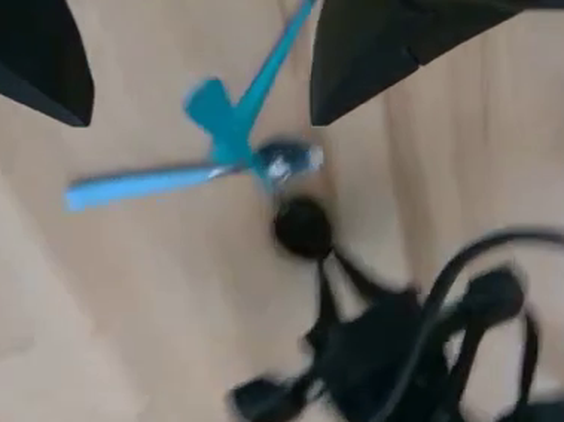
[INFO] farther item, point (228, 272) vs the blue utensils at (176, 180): point (228, 272)
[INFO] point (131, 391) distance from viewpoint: 0.381 meters
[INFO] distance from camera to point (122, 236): 0.312 meters
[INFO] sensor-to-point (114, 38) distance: 0.252 meters
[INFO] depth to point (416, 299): 0.284 meters
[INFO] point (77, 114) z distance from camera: 0.096 meters
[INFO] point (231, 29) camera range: 0.264 meters
